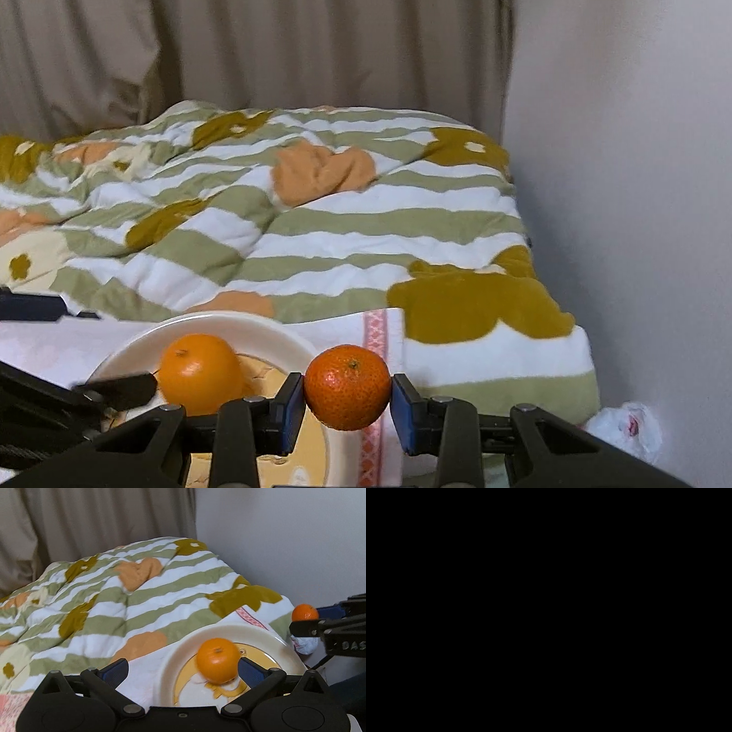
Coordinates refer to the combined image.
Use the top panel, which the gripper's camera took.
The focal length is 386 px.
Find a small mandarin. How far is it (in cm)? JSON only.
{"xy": [347, 386], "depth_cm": 12.9}
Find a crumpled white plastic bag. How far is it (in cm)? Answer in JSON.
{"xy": [627, 427], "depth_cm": 44.9}
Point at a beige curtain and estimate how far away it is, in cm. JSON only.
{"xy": [237, 42], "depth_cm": 105.2}
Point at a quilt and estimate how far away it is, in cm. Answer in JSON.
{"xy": [287, 231], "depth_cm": 69.8}
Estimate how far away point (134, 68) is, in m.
0.95
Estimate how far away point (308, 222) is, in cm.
70.9
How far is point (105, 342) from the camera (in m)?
0.30
